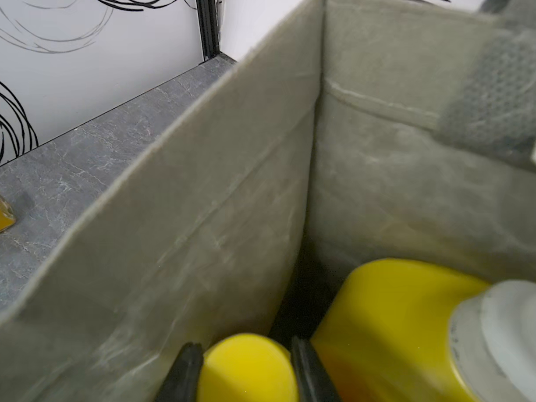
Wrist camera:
If the camera may only move in a straight line, which of the big yellow pump bottle at (401,359) or the small bottle at (246,385) is the shorter trip to bump? The small bottle
Reading this image like a line of English text, which would you reach first, the small bottle at (246,385) or the big yellow pump bottle at (401,359)? The small bottle
After a horizontal flip of the picture, would the small bottle at (246,385) sit further to the left or right than the big yellow pump bottle at (401,359)? Right
